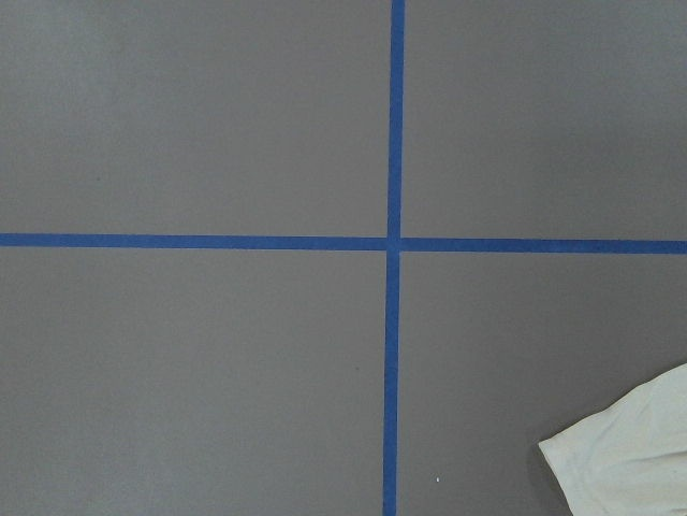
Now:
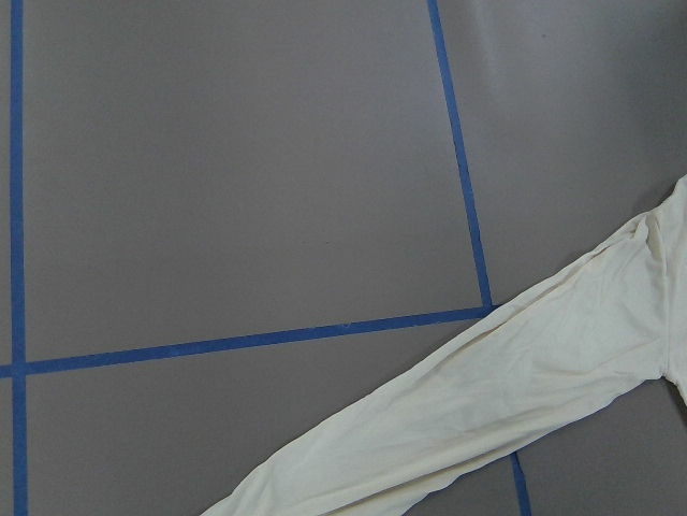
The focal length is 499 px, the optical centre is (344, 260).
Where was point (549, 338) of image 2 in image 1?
out of view
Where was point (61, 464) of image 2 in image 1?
[431, 348]
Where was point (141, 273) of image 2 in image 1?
[525, 153]
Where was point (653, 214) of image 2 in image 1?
out of view
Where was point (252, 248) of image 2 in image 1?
[656, 137]
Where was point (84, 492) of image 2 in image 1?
[452, 380]
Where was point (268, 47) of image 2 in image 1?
out of view
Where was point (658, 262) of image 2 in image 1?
out of view
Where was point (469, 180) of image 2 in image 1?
out of view
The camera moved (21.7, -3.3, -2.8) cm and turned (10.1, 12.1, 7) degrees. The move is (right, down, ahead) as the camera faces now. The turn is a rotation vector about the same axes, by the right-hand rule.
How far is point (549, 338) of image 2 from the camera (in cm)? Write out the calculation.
In image 1: out of view, so can't triangulate
Depth by eye ≈ 46.4 cm
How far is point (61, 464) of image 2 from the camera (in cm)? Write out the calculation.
In image 1: (431, 348)
Lens distortion: small
Corrected for the turn = (431, 348) rotated by (-10.1, -12.1, -7) degrees = (342, 435)
Parallax in x = 342 - 61 = 281 px
Pixels from centre = 342 - 344 = -2 px
Depth = (focal length × move right - pixels from centre × move ahead) / parallax = (499 × 21.7 - (-2) × (-2.8)) / 281 = (10828.3 - 5.6) / 281 = 10822.7 / 281 = 38.5 cm
